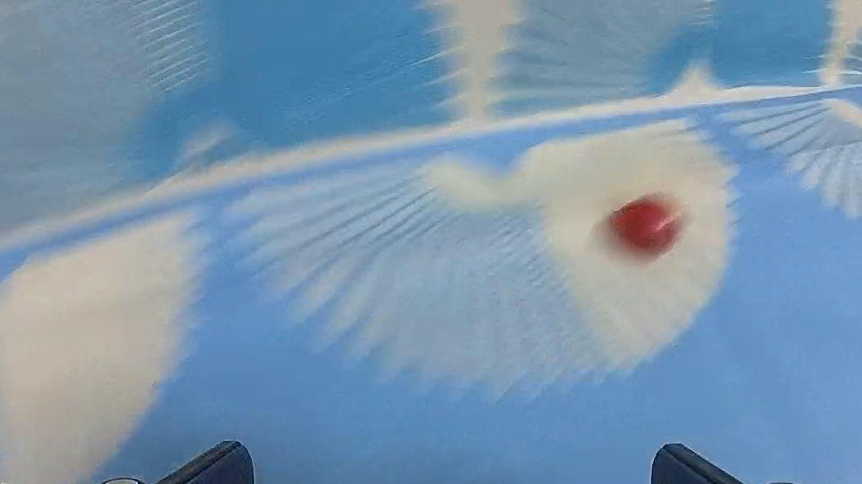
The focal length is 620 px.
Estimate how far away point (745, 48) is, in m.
0.360
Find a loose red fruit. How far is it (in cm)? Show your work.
Pixel: (645, 227)
Edge pixels: (616, 246), (677, 209)
Apparent size = √((677 − 616)² + (246 − 209)²) = 71 px
Actual size ≈ 3.7 cm
Depth = focal length × actual size ÷ apparent size = 620 × 3.7 ÷ 71 = 32.3 cm
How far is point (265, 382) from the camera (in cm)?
26.6
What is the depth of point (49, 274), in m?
0.282
